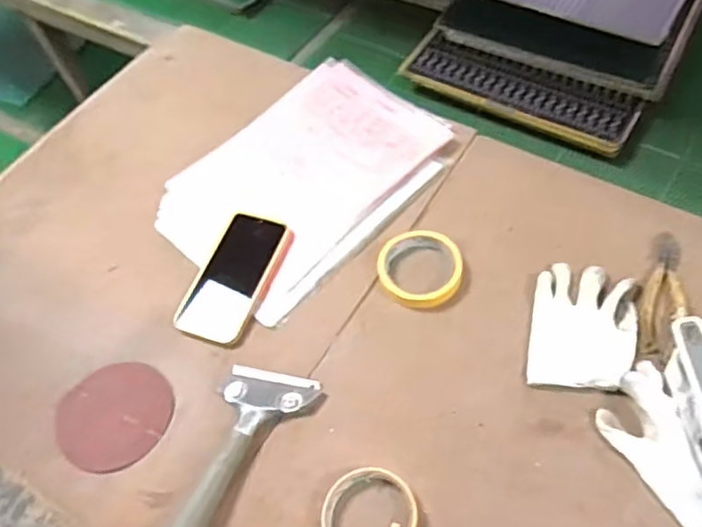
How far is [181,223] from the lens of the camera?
2.514ft

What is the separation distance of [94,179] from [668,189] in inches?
29.74

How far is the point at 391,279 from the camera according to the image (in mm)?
686

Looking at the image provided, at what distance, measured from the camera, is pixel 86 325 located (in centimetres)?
70.8

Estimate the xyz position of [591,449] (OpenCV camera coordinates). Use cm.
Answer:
(23.0, 17.8, 54.6)

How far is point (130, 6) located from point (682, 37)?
933 millimetres

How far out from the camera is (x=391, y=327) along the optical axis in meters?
0.659

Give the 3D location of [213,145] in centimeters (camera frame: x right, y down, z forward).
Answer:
(-18.3, -15.7, 85.1)

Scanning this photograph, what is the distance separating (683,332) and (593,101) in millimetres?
396

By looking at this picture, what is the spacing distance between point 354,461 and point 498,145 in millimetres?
446

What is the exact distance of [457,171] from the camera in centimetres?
76.8

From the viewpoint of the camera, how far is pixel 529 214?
71.5 centimetres

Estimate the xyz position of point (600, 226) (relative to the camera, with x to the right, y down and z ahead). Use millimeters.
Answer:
(293, -44, 686)

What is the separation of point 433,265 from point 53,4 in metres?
0.946

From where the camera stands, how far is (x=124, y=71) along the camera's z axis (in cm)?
96.8

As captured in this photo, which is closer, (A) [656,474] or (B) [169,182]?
(A) [656,474]

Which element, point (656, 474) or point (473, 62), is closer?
point (656, 474)

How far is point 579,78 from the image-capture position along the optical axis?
2.810 ft

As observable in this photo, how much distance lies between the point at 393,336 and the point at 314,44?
57.7cm

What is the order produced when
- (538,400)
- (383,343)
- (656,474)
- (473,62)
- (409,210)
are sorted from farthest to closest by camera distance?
(473,62) → (409,210) → (383,343) → (538,400) → (656,474)

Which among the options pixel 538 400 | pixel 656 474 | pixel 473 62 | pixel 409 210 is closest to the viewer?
pixel 656 474

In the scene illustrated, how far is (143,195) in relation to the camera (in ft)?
2.654

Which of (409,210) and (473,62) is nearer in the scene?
(409,210)
